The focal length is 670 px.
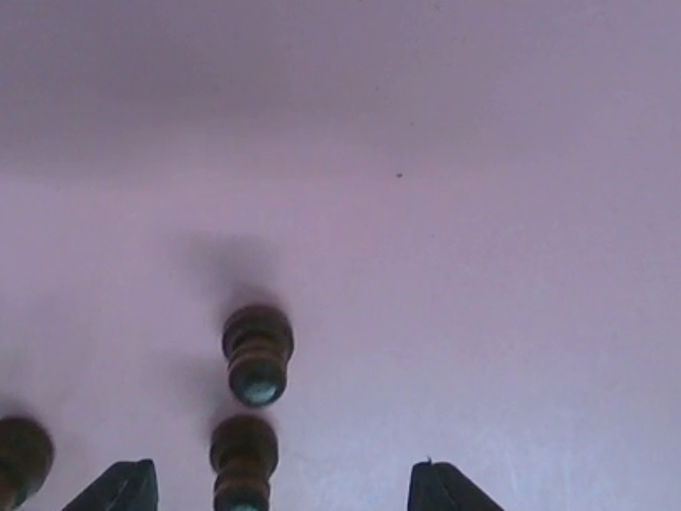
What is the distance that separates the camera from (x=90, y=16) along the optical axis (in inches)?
5.02

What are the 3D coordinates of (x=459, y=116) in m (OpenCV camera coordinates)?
(0.024, -0.029, 0.141)

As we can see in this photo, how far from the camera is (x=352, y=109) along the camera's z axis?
0.138 metres

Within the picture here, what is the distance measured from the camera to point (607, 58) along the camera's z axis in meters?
0.141

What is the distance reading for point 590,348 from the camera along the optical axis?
0.520 ft

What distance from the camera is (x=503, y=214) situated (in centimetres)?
14.8

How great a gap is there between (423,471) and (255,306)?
67mm

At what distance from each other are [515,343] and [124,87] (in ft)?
0.337

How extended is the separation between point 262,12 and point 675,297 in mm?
111

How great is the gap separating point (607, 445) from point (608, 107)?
0.263 ft

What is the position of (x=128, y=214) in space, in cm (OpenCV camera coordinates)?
(-4.5, -0.9, 13.9)

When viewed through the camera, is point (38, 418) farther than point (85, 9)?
Yes

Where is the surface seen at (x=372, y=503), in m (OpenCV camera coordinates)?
(0.008, 0.061, 0.164)

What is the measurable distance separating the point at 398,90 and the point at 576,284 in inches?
2.34

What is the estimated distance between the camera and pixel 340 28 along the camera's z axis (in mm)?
134

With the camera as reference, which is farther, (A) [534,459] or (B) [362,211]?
(A) [534,459]

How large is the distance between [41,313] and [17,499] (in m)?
0.040

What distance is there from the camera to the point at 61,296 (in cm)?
14.1

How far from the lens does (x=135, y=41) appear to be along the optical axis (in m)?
0.130

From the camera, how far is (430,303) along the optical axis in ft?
0.497

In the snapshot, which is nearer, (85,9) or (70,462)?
(85,9)
